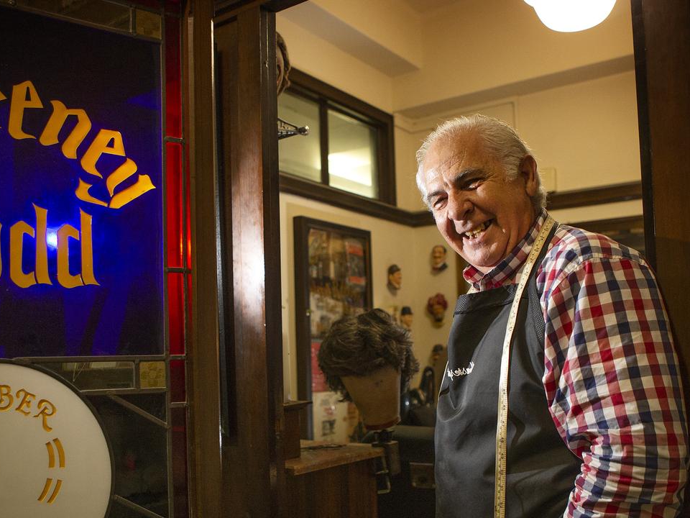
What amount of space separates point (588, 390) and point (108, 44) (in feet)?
4.29

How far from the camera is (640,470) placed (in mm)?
1106

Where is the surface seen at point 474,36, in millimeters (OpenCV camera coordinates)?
(1123, -1938, 6178)

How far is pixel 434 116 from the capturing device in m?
6.69

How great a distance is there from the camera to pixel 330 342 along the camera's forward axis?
2537mm

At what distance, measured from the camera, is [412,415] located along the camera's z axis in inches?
179

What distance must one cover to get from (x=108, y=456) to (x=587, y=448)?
1009 mm

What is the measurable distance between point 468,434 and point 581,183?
5051 mm

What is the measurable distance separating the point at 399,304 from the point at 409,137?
163cm

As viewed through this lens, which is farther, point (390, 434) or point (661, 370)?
point (390, 434)

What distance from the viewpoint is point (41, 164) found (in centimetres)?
156

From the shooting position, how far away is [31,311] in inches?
59.2

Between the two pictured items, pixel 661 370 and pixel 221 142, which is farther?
pixel 221 142

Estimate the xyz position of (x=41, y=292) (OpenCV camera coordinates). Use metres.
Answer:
(-0.66, 0.07, 1.52)

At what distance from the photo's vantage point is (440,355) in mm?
6405

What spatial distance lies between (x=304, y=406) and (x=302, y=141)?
12.1 ft

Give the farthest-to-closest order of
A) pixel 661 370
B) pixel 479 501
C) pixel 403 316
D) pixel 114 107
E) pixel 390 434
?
pixel 403 316, pixel 390 434, pixel 114 107, pixel 479 501, pixel 661 370

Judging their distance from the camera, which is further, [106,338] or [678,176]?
[106,338]

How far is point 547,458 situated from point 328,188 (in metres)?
4.27

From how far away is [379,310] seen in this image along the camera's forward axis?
274 centimetres

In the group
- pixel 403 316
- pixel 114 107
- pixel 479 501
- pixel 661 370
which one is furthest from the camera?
pixel 403 316

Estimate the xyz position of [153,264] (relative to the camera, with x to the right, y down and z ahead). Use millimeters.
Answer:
(-462, 13, 1699)

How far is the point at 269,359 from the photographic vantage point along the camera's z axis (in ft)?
5.76
